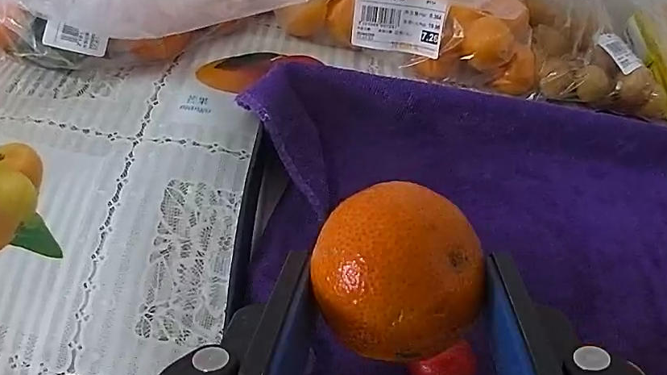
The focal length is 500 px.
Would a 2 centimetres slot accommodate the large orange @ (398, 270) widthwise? No.
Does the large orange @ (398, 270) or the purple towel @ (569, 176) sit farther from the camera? The purple towel is the more distant one.
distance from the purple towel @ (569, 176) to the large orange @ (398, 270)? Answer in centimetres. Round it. My estimate is 20 centimetres.
